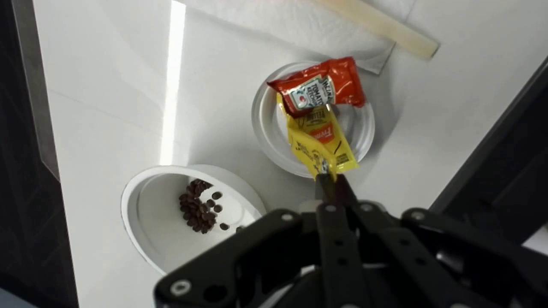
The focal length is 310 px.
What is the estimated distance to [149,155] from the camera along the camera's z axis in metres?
0.32

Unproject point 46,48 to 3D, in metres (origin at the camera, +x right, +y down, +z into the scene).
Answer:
(-0.217, -0.102, 0.297)

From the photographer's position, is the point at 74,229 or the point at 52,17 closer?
the point at 52,17

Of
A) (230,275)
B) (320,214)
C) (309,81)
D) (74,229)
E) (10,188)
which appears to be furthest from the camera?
(10,188)

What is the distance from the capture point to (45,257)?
2235mm

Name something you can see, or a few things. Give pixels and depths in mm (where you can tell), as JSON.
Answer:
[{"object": "yellow packet", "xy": [311, 150]}, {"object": "plate", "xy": [274, 137], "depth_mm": 262}, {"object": "red packet", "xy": [325, 85], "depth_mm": 212}]

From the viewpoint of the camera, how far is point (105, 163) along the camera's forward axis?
348 millimetres

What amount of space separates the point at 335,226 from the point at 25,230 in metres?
2.72

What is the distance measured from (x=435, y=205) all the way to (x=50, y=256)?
2.68 m

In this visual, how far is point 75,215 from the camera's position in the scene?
0.41 m

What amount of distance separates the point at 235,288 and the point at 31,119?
1971mm

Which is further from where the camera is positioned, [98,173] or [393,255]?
[98,173]

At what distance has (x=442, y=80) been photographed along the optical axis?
20.8cm

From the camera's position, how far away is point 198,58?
25.4cm

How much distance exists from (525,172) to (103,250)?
0.47 metres

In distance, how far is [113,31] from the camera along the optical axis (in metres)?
0.27

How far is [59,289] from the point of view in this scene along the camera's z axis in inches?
95.13

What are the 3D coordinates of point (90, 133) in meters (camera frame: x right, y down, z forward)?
(-0.198, -0.024, 0.334)
